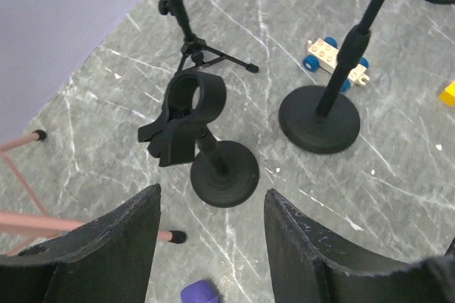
The microphone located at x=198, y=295 is fixed in place; which horizontal direction should the black round-base stand located at x=323, y=134 be shifted to reach it?
left

In the picture, does the path from the black round-base stand located at x=323, y=134 to the microphone go down or up?
down

